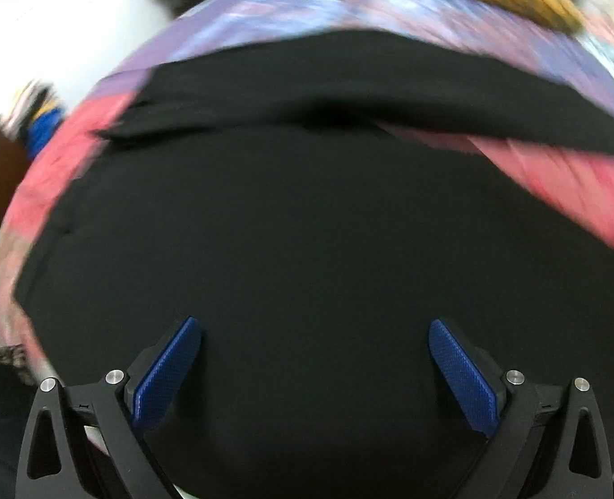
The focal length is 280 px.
How far is pixel (383, 421) from me, looking through this camera?
0.100 m.

How far is pixel (229, 465) from me, looking through this camera?
0.095 m.

How far is pixel (271, 58) from me, looking through this camera?
0.229 m.

How far is pixel (336, 203) from me, looking through this camera?
0.143 m.

How far is pixel (165, 277) from me, looking through this camera?
0.129 m.

How far is pixel (181, 165) from me, looking through this camera?
0.163 m.

